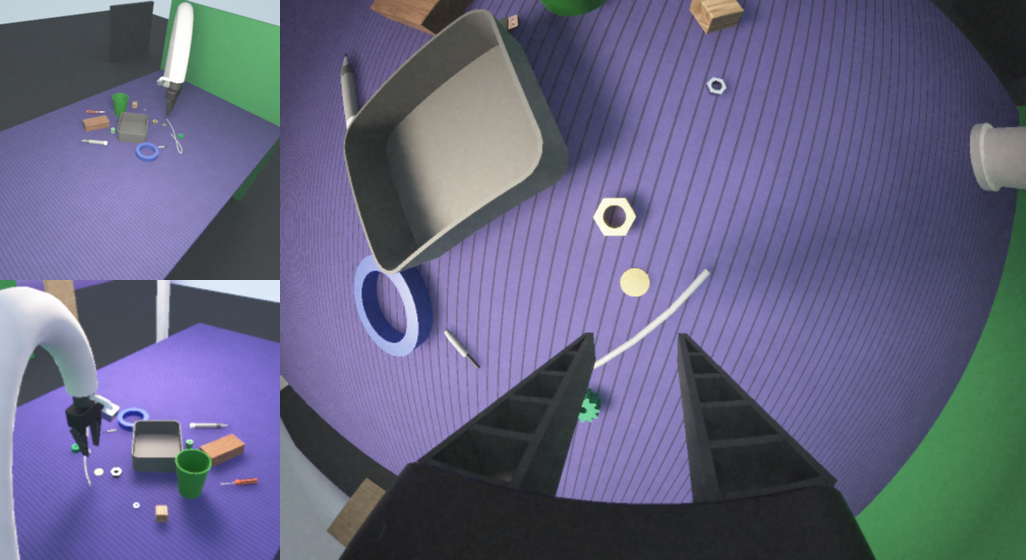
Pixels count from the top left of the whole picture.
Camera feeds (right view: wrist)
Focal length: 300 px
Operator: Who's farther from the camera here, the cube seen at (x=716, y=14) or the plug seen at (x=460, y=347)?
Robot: plug
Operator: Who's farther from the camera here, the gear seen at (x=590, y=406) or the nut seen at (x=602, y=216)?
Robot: gear
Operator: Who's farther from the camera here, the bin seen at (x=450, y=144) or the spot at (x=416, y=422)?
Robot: spot at (x=416, y=422)
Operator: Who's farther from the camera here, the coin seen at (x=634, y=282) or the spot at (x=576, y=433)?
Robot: spot at (x=576, y=433)
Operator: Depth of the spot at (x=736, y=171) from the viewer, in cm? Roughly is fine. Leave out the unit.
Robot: 21
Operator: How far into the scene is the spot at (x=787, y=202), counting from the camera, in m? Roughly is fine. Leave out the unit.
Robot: 0.21
